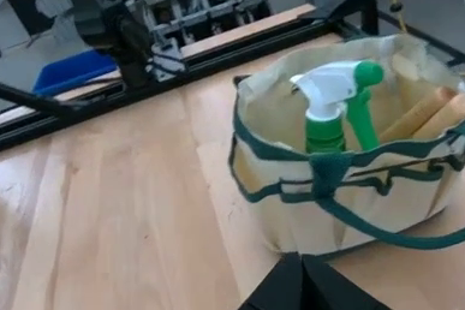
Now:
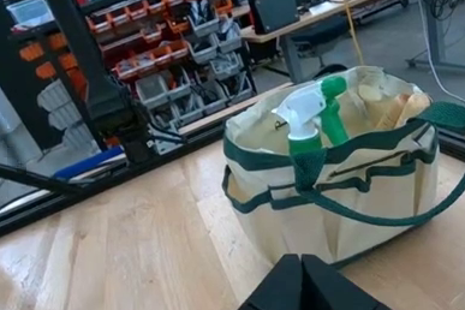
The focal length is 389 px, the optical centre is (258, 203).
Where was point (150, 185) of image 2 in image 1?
[148, 117]
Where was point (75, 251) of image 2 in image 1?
[67, 187]
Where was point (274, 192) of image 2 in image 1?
[285, 186]
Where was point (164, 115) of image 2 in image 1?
[164, 14]
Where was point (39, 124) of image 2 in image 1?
[25, 7]
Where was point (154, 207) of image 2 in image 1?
[151, 145]
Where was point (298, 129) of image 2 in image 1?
[319, 107]
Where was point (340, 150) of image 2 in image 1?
[366, 156]
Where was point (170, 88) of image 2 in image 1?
out of view
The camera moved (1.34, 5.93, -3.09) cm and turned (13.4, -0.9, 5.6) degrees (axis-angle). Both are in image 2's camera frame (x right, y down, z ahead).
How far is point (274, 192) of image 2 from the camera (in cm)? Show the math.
Same point in image 1: (285, 186)
Lens distortion: small
Corrected for the turn = (285, 186) rotated by (-13.4, 0.9, -5.6) degrees = (294, 275)
Disparity in y = 275 − 192 = 83 px
Pixels from centre = 275 − 203 = 72 px
Depth = (focal length × move down − pixels from centre × move ahead) ÷ disparity = (389 × 5.93 − 72 × (-3.09)) ÷ 83 = (2306.77 − (-222.48)) ÷ 83 = 2529.25 ÷ 83 = 30.5 cm
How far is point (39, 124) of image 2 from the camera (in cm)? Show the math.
Same point in image 1: (25, 7)
Lens distortion: small
Corrected for the turn = (25, 7) rotated by (-13.4, 0.9, -5.6) degrees = (38, 132)
Disparity in y = 132 − 124 = 8 px, too small to triangulate
Depth ≈ 385.8 cm
